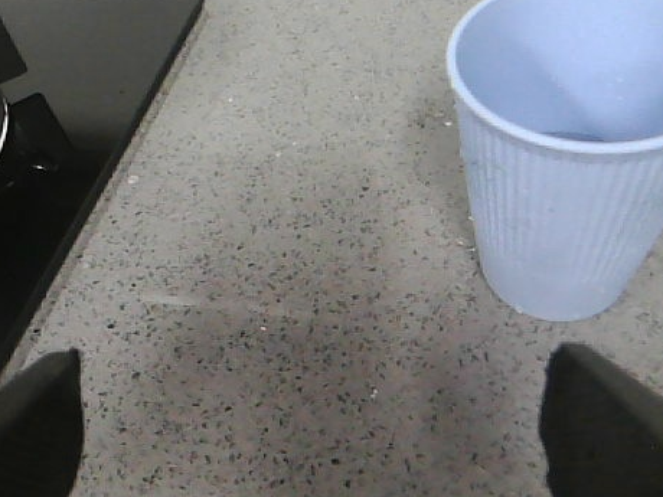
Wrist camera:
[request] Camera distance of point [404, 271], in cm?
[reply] The depth is 29.6 cm.
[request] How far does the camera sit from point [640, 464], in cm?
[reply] Its depth is about 8.7 cm.
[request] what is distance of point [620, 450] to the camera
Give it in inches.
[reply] I'd estimate 3.6 in.
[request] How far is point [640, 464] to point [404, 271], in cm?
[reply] The distance is about 21.0 cm.
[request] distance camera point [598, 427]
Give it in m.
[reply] About 0.096 m.
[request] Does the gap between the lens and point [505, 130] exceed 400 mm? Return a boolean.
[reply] False
